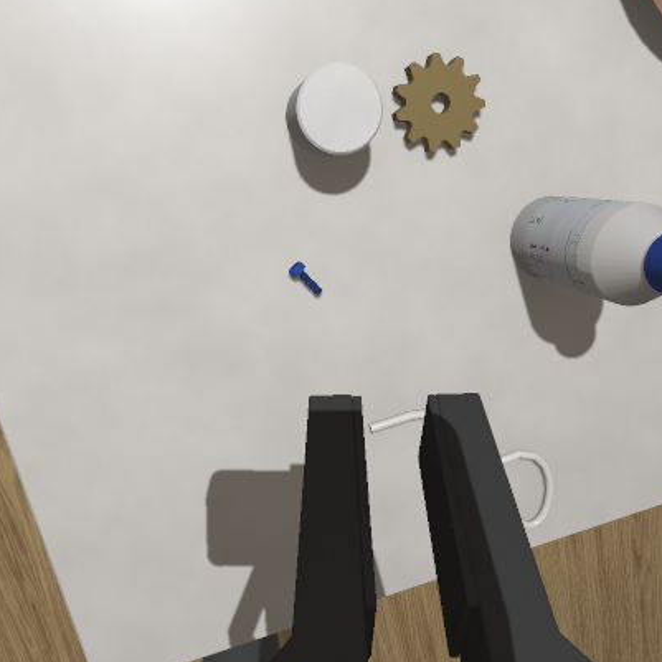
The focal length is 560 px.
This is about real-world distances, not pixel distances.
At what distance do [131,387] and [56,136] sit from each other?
144 millimetres

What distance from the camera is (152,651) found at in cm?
38.1

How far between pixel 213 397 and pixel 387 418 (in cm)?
11.1

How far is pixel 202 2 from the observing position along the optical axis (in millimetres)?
281

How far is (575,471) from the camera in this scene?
41.4cm

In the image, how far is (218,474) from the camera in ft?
1.170

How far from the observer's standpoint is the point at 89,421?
13.00 inches

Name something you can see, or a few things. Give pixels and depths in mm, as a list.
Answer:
- gear (451, 94): 313 mm
- cylinder (334, 111): 270 mm
- bolt (304, 276): 326 mm
- bottle (613, 250): 272 mm

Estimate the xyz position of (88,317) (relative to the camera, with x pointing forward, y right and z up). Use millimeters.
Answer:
(314, -137, 8)

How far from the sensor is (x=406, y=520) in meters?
0.395

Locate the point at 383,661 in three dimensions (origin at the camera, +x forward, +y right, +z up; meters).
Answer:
(1.271, 0.111, -0.703)

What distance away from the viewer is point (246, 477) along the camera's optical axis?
361mm

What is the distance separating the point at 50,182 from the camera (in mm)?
290
